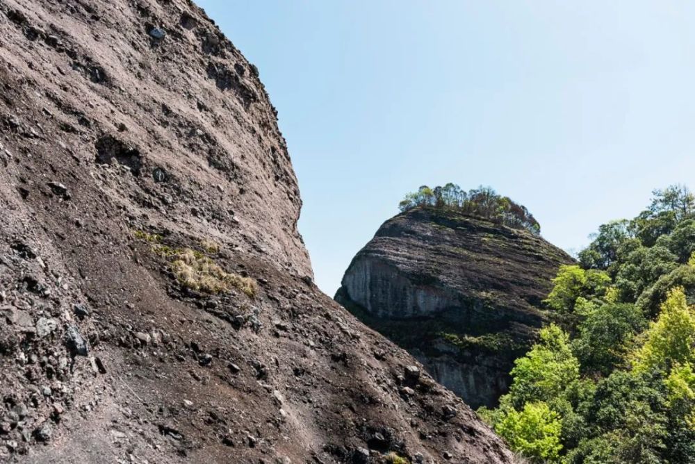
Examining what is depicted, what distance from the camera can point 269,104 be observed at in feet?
108

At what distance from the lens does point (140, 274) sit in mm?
13961

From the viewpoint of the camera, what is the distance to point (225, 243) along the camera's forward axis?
19.9 m

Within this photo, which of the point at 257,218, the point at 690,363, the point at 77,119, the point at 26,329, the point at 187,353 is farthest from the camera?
the point at 690,363

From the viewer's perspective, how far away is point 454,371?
2596 inches

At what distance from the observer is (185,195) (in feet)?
65.9

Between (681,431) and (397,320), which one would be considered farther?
(397,320)

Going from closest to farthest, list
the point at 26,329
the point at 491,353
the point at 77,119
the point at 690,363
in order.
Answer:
the point at 26,329, the point at 77,119, the point at 690,363, the point at 491,353

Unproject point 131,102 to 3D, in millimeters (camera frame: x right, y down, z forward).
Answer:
(-8309, -4991, 21062)

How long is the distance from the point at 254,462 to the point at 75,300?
16.2 feet

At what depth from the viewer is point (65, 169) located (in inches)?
560

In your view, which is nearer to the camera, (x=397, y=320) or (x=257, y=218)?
(x=257, y=218)

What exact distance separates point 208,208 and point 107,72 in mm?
6368

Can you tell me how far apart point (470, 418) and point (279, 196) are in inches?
578

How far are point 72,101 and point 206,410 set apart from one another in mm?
11483

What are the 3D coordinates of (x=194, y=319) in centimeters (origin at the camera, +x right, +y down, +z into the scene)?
(-396, 227, 1415)

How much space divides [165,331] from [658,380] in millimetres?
31125

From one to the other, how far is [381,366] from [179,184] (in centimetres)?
979

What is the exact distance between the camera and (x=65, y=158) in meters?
14.7

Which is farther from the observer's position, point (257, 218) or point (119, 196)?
point (257, 218)

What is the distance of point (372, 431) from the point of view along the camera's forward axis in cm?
1459

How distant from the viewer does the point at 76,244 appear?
12.6m

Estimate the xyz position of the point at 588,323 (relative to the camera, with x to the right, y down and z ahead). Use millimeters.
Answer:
(23566, 8944, 53531)
